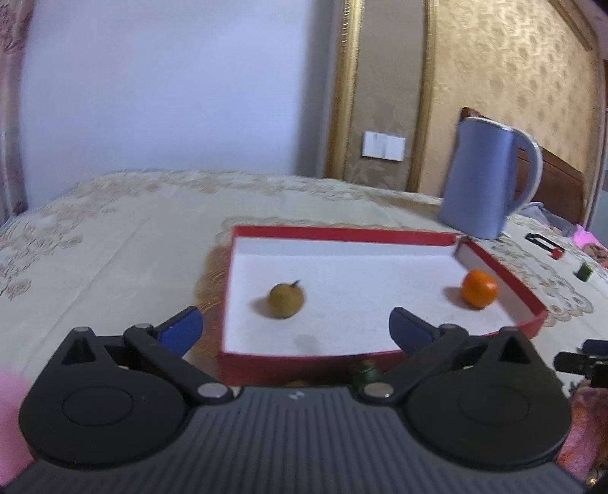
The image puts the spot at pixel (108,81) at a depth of 70 cm.
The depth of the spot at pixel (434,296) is 27 cm.
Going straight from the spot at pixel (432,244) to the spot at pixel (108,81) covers 105 cm.
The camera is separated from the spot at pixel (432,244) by 35 cm.
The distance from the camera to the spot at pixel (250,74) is 82 cm.
